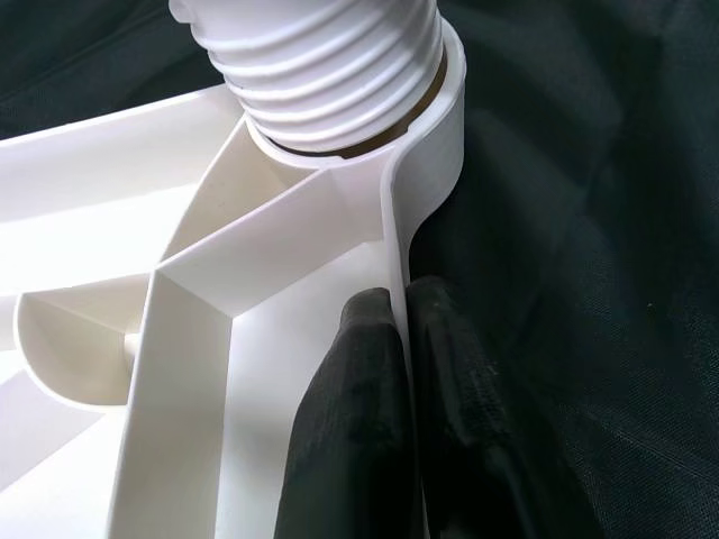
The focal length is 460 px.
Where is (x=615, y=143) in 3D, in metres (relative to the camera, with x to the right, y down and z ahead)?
(0.073, -0.037, 0.133)

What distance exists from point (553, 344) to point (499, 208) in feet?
0.140

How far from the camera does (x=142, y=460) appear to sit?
0.339 ft

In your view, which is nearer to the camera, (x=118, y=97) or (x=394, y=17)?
(x=394, y=17)

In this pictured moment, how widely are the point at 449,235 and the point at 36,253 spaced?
0.184 meters

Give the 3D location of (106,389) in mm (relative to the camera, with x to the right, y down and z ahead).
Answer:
(-78, 36, 138)

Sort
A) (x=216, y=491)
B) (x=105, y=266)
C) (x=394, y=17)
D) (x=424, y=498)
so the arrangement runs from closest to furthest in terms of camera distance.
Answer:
(x=424, y=498)
(x=394, y=17)
(x=216, y=491)
(x=105, y=266)

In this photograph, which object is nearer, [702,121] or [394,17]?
[394,17]

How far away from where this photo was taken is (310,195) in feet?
0.391

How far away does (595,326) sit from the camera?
4.40 inches

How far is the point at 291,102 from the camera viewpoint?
10.4 centimetres

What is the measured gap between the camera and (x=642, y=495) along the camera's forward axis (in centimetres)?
9.3

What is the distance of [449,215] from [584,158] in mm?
42

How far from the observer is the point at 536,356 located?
11.2cm

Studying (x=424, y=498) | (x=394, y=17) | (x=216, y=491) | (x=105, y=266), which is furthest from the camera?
(x=105, y=266)

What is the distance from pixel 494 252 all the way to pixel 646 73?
0.252 feet

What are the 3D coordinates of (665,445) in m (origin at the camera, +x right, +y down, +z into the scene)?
(0.063, 0.037, 0.096)

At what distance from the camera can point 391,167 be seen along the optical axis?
0.349ft

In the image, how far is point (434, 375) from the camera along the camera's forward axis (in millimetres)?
66

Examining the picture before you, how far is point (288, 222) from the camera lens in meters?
0.124

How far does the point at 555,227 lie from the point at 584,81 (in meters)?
0.056

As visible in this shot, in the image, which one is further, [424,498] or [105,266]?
[105,266]

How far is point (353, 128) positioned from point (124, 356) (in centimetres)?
10.8
